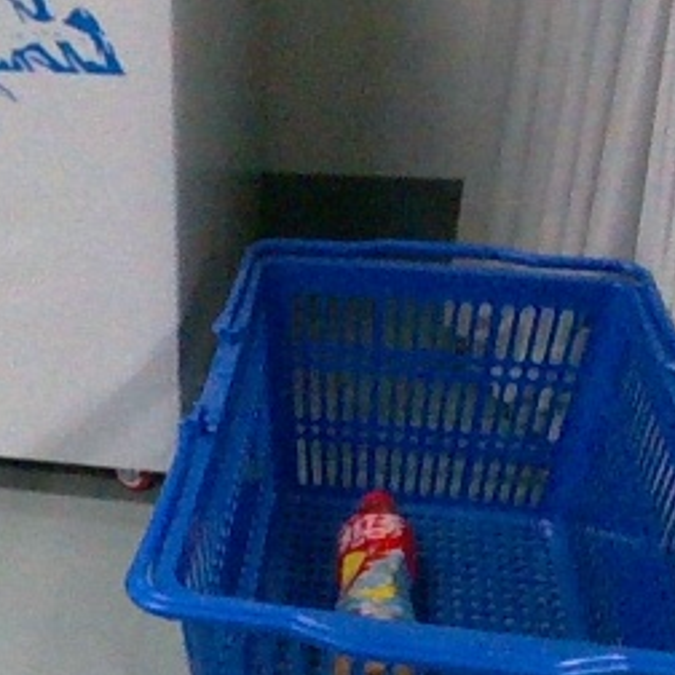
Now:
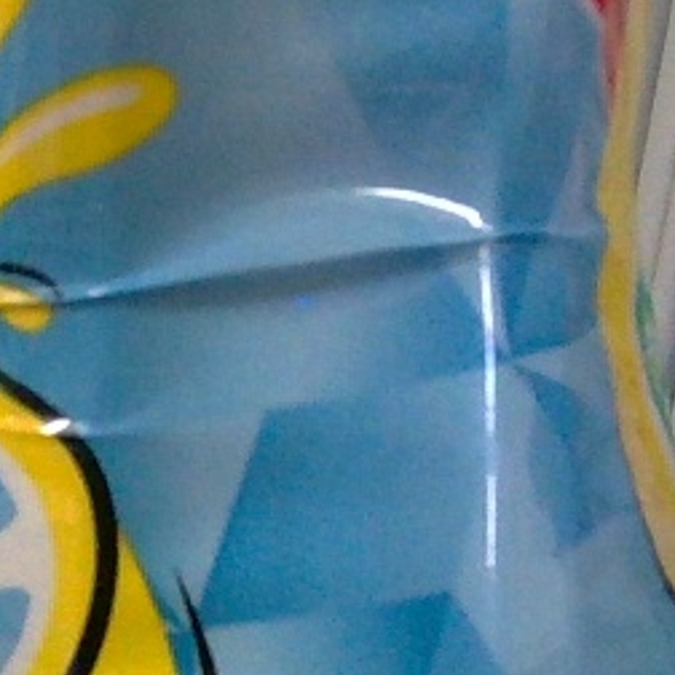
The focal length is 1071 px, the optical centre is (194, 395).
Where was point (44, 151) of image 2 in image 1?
out of view
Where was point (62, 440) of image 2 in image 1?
out of view
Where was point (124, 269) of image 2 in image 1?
out of view
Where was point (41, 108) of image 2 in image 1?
out of view
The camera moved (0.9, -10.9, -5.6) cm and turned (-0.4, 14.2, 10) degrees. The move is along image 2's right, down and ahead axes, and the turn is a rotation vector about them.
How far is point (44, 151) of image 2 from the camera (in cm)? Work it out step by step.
In image 1: out of view, so can't triangulate
Estimated depth ≈ 6.1 cm
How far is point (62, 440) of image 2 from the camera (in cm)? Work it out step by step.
In image 1: out of view, so can't triangulate
Estimated depth ≈ 6.2 cm
